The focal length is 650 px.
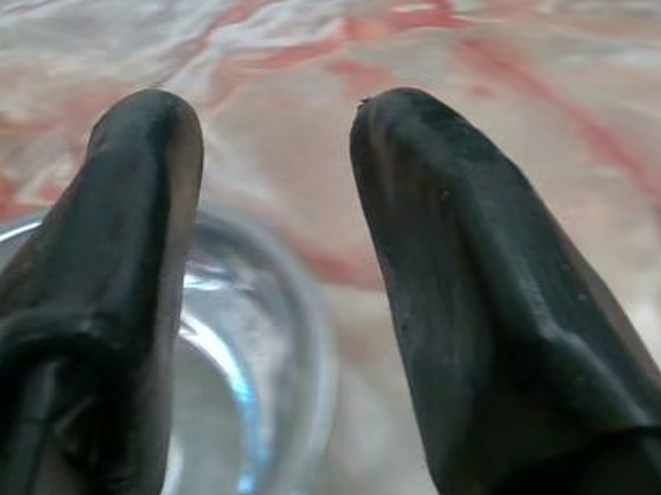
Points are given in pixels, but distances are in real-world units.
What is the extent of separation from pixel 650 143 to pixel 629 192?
1.39 inches

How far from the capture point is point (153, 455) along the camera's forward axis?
0.076 meters

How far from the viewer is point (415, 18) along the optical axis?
40.2cm

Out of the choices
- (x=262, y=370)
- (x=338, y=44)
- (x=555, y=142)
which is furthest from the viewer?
(x=338, y=44)

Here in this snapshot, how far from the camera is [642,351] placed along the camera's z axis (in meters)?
0.075

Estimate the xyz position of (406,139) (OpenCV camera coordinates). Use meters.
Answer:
(0.010, -0.014, 0.083)

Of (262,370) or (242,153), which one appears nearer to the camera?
(262,370)

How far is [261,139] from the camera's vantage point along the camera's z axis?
1.042ft

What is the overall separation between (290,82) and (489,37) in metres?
0.118

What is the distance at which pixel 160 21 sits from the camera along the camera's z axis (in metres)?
0.457

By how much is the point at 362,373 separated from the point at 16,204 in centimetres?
20.0

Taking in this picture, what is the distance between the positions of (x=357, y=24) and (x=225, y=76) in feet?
0.313

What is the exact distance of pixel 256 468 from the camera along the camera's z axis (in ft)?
0.605

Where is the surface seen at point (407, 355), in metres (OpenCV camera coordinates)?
(0.010, 0.014, 0.088)

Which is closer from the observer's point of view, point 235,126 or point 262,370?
point 262,370

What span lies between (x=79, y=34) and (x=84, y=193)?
0.456 metres

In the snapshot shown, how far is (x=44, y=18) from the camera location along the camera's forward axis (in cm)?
50.3

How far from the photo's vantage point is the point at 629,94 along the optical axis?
0.310 metres

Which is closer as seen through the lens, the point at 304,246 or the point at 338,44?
the point at 304,246

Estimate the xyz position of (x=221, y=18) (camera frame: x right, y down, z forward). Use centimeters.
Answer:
(-8.0, -16.7, 44.5)

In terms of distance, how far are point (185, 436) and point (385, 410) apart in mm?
60

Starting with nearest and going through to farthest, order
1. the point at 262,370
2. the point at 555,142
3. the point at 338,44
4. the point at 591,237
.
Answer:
the point at 262,370 < the point at 591,237 < the point at 555,142 < the point at 338,44

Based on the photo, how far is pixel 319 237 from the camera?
0.252m
